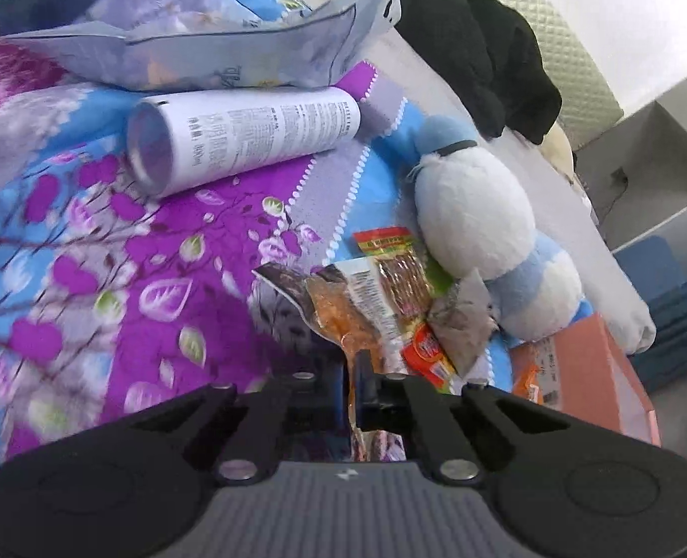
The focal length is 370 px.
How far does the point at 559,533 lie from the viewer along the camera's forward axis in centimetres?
3.9

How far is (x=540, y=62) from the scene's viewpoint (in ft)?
2.236

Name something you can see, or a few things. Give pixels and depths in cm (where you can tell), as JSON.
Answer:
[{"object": "foil snack bag", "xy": [350, 307]}, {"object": "flowered bedspread", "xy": [113, 236], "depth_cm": 16.7}]

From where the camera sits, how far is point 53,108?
13.8cm

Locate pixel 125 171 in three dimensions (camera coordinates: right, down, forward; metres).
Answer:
(-0.131, -0.064, 0.191)

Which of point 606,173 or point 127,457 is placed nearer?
point 127,457

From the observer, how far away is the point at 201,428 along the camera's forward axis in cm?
7.3

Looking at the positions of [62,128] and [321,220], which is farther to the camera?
[321,220]

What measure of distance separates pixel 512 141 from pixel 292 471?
2.709 ft

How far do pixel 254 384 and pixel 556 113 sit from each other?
86.0 centimetres

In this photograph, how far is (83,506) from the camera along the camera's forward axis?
0.136 feet

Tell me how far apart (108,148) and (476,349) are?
310 mm

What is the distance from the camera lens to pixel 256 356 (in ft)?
0.596

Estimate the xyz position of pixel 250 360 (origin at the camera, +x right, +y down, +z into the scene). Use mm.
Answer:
(-46, 40, 179)

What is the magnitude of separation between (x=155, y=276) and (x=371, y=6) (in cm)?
21.6

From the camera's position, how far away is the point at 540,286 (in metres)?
0.340

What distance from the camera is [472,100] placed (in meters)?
0.559
